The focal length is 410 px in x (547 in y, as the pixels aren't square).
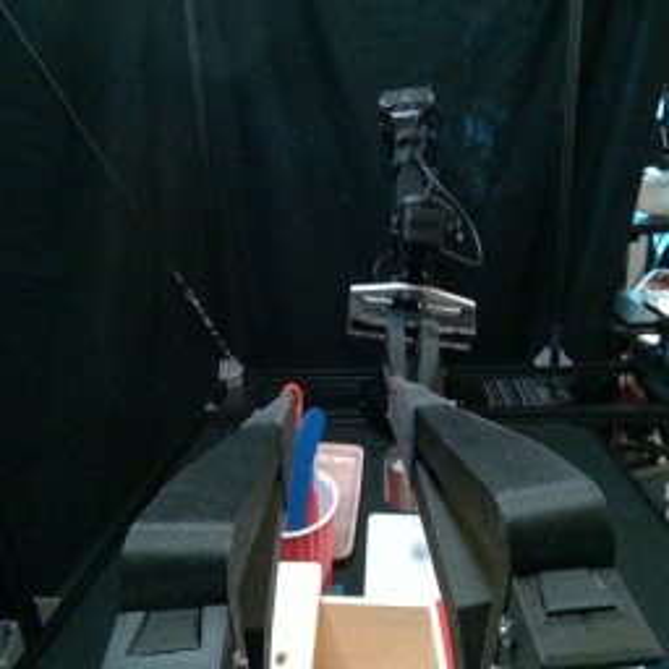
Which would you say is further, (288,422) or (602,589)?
(288,422)

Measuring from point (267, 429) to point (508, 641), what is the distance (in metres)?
0.066

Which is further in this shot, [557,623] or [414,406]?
[414,406]

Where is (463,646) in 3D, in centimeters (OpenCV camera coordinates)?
(3.1, 5.7, 9.8)

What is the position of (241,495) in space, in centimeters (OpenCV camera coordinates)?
(-1.8, 2.4, 8.1)

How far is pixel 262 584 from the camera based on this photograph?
10.4cm

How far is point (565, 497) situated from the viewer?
7.3 cm

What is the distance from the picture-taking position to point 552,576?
0.071 m

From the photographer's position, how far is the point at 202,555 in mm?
70

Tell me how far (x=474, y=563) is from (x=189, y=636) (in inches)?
2.84

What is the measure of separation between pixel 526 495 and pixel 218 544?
56 millimetres

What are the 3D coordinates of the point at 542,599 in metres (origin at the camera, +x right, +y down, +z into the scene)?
(0.035, 0.033, 0.068)

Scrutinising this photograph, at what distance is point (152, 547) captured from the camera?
7.1cm

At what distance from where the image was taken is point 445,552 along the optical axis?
108 millimetres

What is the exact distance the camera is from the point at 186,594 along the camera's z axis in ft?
0.227

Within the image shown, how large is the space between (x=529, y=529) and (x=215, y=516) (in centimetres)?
5.7

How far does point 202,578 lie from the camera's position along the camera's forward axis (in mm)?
69

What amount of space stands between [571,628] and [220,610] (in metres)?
0.058

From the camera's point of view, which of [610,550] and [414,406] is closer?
[610,550]

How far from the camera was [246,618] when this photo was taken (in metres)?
0.099
